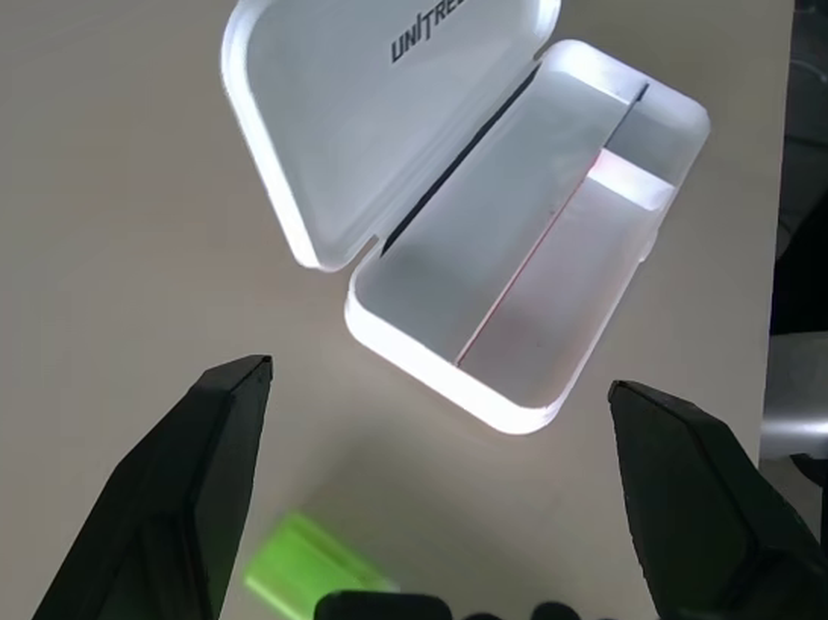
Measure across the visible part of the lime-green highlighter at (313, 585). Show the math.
Real size ≈ 2.4 cm
Edges: (287, 618), (345, 547)
Size in pixels = √((345 − 287)² + (618 − 547)²) = 92 px
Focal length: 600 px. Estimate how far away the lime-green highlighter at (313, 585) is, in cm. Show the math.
Distance from the camera = focal length × real size / size in pixels = 600 × 2.4 / 92 = 15.7 cm
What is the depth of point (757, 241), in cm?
26.7
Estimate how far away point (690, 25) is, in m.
0.343
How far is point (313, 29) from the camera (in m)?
0.170
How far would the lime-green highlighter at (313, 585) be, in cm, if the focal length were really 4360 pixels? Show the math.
Distance from the camera = focal length × real size / size in pixels = 4360 × 2.4 / 92 = 113.7 cm
